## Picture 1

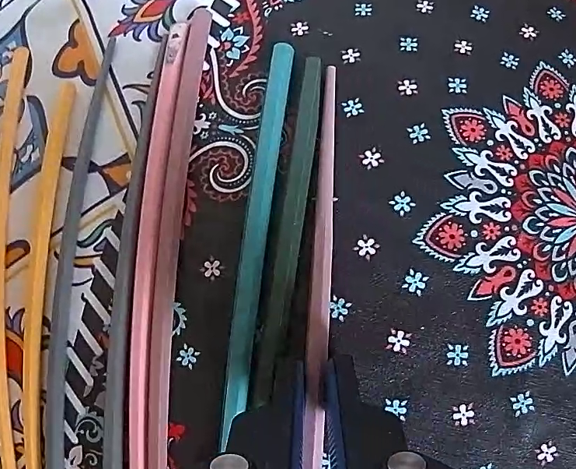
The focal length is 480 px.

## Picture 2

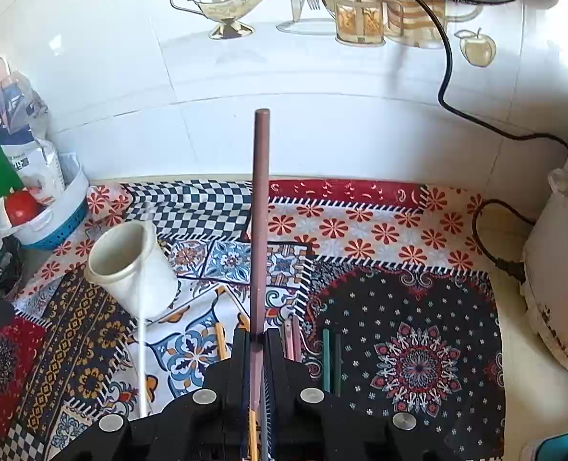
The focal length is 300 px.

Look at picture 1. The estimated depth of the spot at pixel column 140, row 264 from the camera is 130 mm.
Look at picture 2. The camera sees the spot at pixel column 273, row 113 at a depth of 342 mm.
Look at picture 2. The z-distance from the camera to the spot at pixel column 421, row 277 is 321 mm.
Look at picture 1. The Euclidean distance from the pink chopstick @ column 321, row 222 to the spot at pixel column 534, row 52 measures 92 mm.
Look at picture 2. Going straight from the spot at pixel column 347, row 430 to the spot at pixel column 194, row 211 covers 410 mm.
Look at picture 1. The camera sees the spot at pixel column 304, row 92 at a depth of 143 mm.
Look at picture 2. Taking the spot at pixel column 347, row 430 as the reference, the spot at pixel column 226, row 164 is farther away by 351 mm.
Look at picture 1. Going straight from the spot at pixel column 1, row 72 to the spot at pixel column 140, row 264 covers 120 mm.
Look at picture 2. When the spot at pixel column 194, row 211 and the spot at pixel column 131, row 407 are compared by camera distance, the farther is the spot at pixel column 194, row 211.
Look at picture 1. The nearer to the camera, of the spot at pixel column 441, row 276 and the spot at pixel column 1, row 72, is the spot at pixel column 441, row 276.
